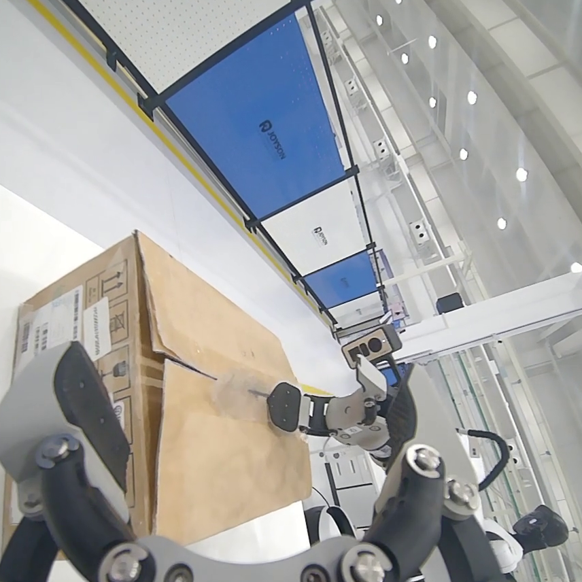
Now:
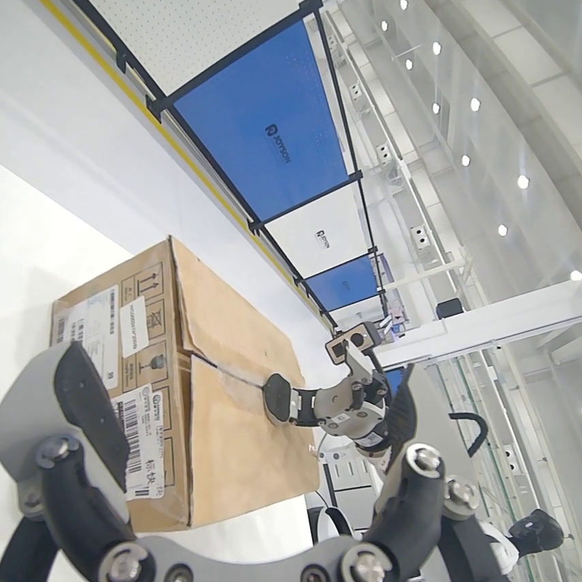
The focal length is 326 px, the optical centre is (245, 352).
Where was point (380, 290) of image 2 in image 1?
[379, 286]
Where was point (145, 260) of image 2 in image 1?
[110, 257]
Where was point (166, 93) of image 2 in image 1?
[158, 91]
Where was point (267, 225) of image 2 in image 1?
[264, 222]
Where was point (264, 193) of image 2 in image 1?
[260, 190]
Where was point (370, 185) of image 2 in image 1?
[368, 181]
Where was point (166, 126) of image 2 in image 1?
[158, 124]
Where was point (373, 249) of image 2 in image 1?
[372, 245]
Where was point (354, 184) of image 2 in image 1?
[351, 180]
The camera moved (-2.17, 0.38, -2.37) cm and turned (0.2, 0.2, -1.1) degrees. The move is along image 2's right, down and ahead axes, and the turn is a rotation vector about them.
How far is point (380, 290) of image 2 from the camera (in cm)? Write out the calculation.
Match in image 1: (379, 286)
Lens distortion: small
Without the rotation = (379, 286) rotated by (-0.2, -0.2, 1.1) degrees = (379, 290)
Disparity in x = 379 - 380 = -1 px, too small to triangulate
Estimated depth ≈ 479.6 cm
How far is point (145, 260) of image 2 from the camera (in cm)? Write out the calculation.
Match in image 1: (110, 257)
Lens distortion: small
Without the rotation = (110, 257) rotated by (-0.2, -0.2, 1.1) degrees = (111, 256)
Disparity in x = 111 - 145 = -34 px
Pixels from centre = 111 - 245 = -134 px
Depth = (focal length · move right - pixels from centre · move ahead) / disparity = (326 · (-2.17) - (-134) · (-2.37)) / (-34) = (-707.42 - 317.58) / (-34) = -1025 / (-34) = 30.1 cm
